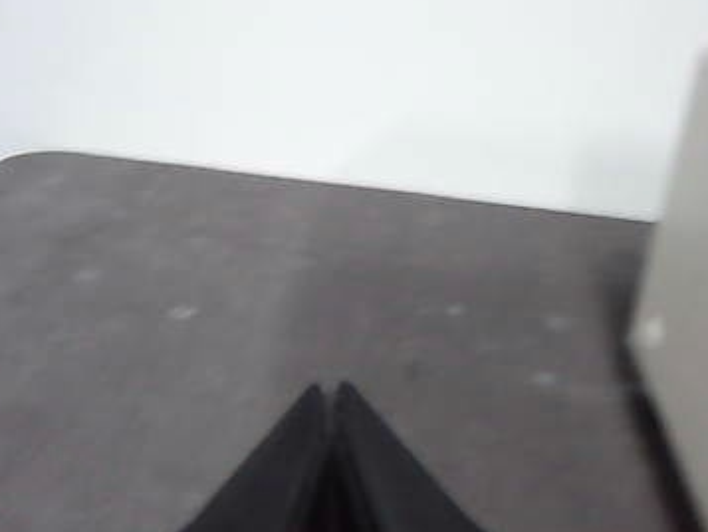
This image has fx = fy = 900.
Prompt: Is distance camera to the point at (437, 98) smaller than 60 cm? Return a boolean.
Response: false

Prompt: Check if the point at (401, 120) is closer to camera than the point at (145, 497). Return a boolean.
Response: false

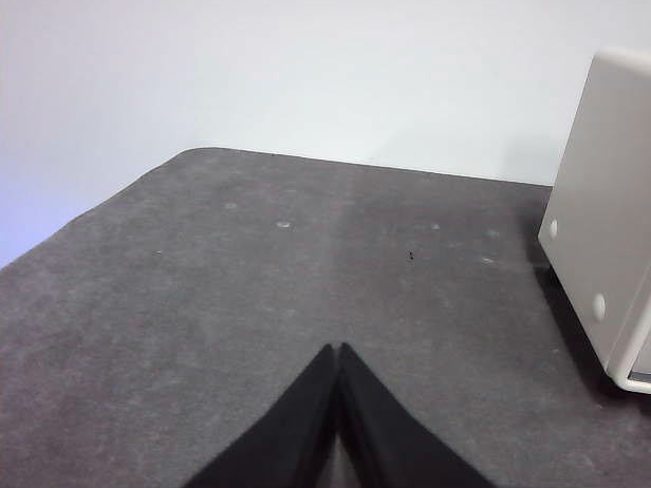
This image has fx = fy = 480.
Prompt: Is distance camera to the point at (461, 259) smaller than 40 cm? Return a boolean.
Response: false

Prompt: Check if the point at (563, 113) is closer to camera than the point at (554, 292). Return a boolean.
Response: false

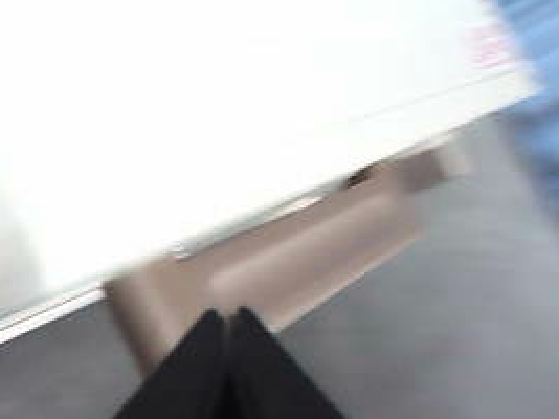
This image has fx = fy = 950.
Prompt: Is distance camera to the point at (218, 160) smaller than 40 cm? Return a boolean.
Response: true

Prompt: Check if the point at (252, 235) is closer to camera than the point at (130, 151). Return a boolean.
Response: false

